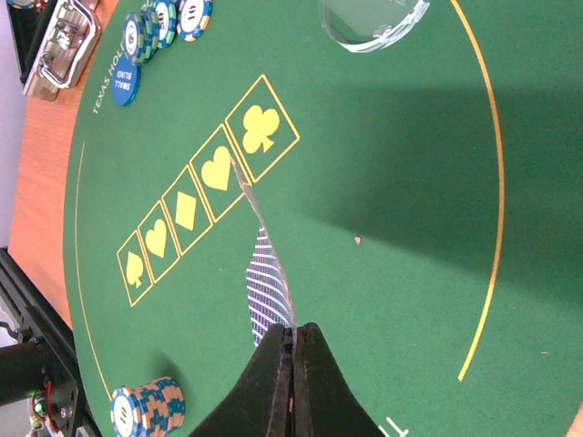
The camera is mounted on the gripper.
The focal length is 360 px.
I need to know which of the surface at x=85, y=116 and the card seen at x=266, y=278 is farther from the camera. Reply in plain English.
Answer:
My answer is the surface at x=85, y=116.
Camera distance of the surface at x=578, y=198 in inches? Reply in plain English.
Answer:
Approximately 5.0 inches.
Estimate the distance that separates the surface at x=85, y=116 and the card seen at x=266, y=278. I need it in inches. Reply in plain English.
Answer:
roughly 14.7 inches
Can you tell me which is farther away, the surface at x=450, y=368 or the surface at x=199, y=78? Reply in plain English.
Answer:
The surface at x=199, y=78 is further away.
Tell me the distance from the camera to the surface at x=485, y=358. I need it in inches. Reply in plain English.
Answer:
I'd estimate 5.6 inches.
